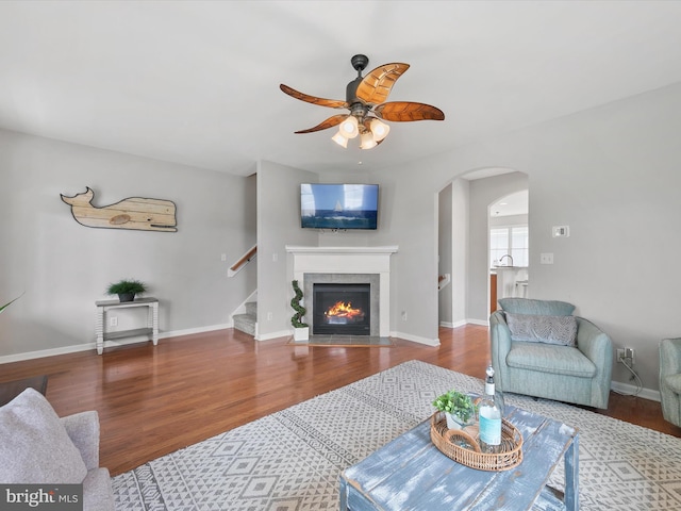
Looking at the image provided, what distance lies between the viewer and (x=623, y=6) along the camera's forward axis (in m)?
1.73

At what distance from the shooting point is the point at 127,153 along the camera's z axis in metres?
4.22

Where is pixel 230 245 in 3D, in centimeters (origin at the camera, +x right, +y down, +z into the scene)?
(-191, -18, 527)

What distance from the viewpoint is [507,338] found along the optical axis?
2.63m

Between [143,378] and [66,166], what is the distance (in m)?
2.88

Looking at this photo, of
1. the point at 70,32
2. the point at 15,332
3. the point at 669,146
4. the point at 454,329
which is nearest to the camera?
the point at 70,32

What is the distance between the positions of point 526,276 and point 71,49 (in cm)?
692

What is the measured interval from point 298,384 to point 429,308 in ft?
7.15

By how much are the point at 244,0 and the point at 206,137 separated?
222cm

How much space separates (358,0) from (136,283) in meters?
4.20

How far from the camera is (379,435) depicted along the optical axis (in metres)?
2.05

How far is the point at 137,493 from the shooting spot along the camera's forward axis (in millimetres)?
1568

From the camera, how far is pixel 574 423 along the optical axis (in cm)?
224

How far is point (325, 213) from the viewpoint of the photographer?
15.4ft

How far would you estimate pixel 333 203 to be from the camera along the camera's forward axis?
4.69 meters

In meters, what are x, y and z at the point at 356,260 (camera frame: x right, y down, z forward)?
(0.26, 0.07, 4.73)

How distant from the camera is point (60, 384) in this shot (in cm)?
288

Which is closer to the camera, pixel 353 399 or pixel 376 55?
pixel 376 55

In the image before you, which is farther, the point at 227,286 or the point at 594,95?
the point at 227,286

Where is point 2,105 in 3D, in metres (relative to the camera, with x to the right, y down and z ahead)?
(-3.22, -1.43, 2.89)

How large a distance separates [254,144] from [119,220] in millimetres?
2178

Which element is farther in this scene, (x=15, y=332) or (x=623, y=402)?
(x=15, y=332)

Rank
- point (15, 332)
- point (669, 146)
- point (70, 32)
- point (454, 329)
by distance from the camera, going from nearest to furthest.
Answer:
point (70, 32) → point (669, 146) → point (15, 332) → point (454, 329)
